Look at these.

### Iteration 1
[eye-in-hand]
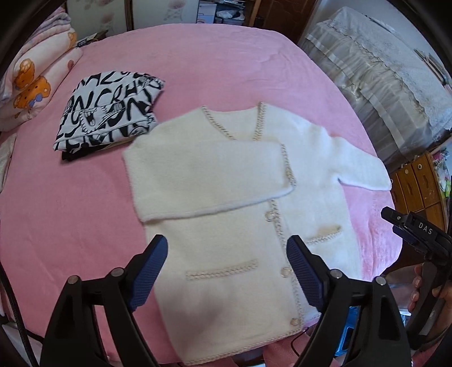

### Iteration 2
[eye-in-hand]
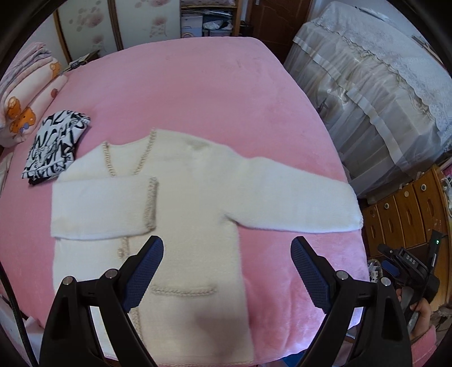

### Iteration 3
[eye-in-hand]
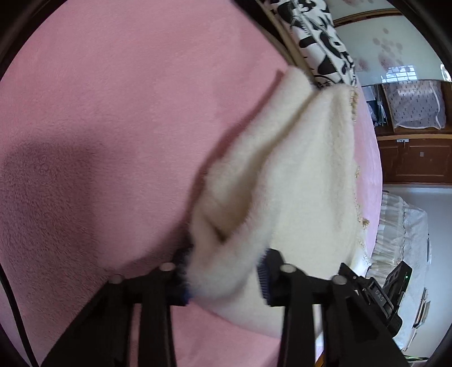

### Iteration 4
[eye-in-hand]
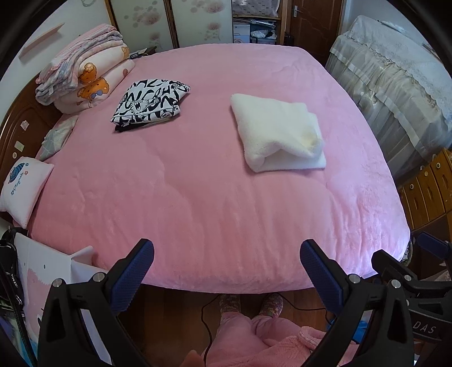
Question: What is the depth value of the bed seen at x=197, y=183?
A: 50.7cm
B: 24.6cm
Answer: A

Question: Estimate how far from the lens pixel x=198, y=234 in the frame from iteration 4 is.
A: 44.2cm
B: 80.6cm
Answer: A

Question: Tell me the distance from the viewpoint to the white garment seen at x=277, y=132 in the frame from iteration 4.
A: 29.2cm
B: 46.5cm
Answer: B

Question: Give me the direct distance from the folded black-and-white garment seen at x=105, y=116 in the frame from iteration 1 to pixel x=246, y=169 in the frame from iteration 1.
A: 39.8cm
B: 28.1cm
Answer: A

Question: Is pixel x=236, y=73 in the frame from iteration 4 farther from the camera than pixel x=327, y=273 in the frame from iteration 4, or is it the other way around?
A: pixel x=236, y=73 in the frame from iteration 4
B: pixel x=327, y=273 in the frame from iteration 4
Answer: A

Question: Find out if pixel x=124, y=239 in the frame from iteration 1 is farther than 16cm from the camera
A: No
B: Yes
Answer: B

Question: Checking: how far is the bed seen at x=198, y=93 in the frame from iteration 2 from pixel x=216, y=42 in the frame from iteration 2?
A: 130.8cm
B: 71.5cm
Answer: B

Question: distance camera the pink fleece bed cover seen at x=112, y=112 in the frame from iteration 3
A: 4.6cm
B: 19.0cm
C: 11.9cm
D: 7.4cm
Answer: D

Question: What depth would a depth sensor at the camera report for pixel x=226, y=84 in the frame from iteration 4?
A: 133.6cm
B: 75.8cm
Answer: B

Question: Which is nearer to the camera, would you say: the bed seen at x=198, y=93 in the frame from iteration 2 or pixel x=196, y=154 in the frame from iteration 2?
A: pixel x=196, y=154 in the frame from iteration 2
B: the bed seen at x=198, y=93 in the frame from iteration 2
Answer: A

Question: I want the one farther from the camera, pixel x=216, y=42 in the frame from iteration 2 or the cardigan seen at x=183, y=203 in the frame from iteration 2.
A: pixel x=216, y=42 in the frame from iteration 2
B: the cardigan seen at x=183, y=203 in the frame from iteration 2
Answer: A

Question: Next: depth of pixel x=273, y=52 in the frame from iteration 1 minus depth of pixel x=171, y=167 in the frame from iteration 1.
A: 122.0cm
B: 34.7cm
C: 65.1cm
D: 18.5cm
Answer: B

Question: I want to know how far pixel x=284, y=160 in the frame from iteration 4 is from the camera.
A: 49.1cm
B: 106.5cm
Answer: A

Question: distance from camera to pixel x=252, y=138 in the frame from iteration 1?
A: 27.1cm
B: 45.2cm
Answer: B

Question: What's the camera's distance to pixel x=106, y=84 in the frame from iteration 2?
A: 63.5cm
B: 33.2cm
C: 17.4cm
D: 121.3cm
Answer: A

